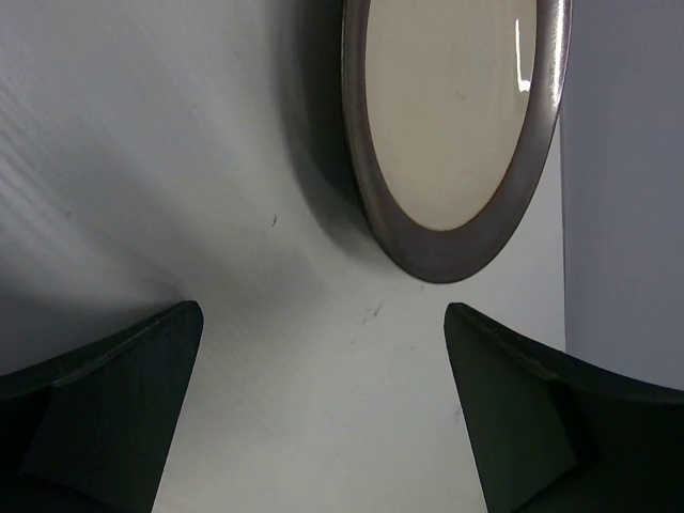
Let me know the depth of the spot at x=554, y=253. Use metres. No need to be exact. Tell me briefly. Seen from the camera, the spot at x=554, y=253 lies at a depth of 0.48 m.
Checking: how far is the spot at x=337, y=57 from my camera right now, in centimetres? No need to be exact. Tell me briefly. The z-distance from the camera to the spot at x=337, y=57 is 17 cm.
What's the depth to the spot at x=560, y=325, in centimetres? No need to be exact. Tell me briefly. The distance between the lens and the spot at x=560, y=325 is 59 cm.
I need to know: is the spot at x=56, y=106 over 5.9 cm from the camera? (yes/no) Yes.
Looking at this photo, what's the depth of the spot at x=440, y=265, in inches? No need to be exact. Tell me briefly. The camera is separated from the spot at x=440, y=265 by 9 in.
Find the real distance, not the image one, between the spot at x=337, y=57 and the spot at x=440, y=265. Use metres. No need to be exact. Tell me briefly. Measured in 3D, the distance from the spot at x=337, y=57 to the spot at x=440, y=265 is 0.12 m.
